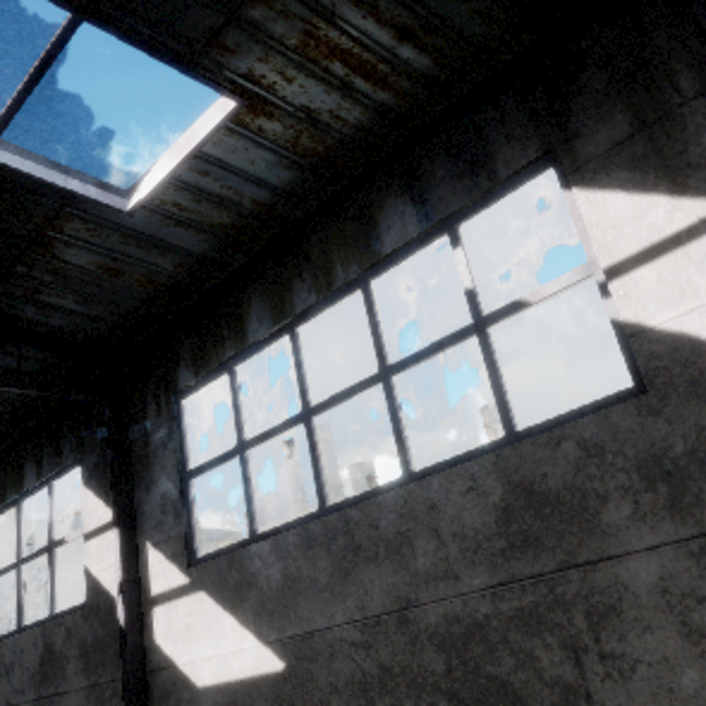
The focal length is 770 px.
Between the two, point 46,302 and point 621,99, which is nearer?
point 621,99

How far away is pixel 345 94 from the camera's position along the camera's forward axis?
21.8 feet

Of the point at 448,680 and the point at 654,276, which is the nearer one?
the point at 654,276

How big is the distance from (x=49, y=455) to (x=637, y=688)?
9.23m

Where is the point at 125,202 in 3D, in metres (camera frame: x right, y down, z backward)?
(-2.34, -1.56, -7.67)

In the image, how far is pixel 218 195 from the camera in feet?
25.1

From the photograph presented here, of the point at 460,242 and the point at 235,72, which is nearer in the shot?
the point at 235,72

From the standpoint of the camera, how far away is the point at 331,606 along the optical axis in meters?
7.09

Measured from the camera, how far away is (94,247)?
8.20 metres

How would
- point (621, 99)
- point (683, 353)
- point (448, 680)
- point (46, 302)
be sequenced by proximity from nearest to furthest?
point (683, 353) < point (621, 99) < point (448, 680) < point (46, 302)

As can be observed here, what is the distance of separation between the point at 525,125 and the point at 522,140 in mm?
122

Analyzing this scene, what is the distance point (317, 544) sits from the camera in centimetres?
733

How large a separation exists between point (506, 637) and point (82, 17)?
18.3 feet

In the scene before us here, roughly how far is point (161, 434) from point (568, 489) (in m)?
5.52

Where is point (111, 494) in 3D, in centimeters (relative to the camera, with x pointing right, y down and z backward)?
(-324, 185, -1015)

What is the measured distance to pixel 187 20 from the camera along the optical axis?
18.8 ft

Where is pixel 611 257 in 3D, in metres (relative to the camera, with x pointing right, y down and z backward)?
(1.86, -0.71, -5.61)

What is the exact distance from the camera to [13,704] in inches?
443

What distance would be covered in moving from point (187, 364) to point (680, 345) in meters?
5.89

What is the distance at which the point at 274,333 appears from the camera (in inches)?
328

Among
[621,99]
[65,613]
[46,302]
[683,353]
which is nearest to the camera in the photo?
[683,353]

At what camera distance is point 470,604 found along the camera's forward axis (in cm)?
607

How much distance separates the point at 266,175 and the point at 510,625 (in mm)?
4584
